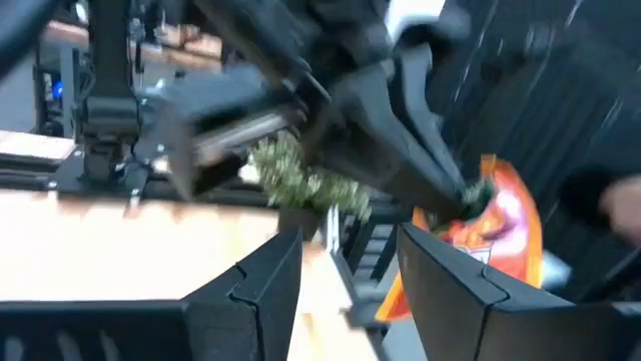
the depth at pixel (367,16)?
153 millimeters
the depth at the held sachet at (493,230)?
124 millimeters
the depth at pixel (165,125)?
107 millimeters
the depth at pixel (218,280)?
68 millimeters
the depth at pixel (321,189)?
449 millimeters
the depth at pixel (494,127)?
2131 millimeters
